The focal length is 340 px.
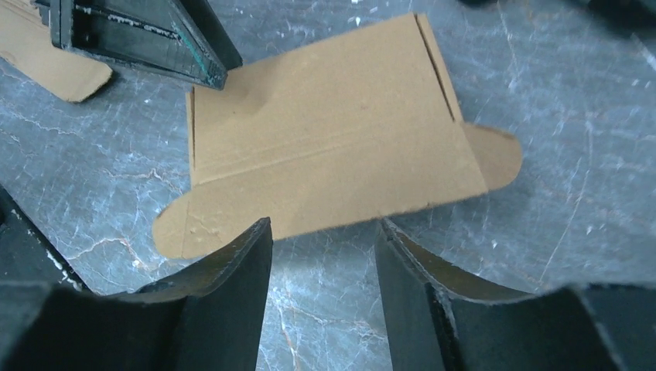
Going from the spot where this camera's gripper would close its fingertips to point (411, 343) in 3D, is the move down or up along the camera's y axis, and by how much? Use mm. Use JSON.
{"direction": "down", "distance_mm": 23}

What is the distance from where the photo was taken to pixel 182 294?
6.7cm

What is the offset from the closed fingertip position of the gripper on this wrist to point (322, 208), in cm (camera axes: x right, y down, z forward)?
(-0.1, -0.4, 4.0)

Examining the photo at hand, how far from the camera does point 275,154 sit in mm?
216

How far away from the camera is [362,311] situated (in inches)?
9.02

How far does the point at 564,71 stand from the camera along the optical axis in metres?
0.245

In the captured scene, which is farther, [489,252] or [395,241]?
[489,252]

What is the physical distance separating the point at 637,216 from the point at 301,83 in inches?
9.11

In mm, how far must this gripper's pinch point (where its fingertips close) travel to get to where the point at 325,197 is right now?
44

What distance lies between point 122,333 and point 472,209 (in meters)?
0.227

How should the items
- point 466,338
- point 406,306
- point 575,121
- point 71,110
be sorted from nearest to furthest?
point 466,338
point 406,306
point 575,121
point 71,110

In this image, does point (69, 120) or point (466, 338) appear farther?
point (69, 120)

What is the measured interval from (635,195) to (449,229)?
0.379 feet

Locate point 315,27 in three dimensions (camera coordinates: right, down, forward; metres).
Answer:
(-0.010, -0.149, 0.312)

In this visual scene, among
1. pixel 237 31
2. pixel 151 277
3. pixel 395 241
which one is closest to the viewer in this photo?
pixel 395 241

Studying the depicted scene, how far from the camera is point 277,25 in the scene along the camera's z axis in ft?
1.062

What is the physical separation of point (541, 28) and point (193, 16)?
26.5 centimetres

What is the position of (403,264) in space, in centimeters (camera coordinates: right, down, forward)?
(2.1, 2.1, 9.1)

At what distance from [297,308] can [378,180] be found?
0.380 feet

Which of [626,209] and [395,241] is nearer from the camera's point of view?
[395,241]

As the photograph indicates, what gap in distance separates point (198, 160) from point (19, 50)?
36.3 centimetres

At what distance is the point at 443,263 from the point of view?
0.305ft

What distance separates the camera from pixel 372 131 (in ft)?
0.670

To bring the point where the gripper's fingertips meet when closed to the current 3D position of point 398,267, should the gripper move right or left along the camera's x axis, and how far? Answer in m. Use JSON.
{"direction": "right", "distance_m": 0.023}

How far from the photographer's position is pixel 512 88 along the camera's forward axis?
0.820ft

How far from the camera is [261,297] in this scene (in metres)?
0.118

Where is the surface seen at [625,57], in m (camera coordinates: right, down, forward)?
(0.213, -0.092, 0.237)
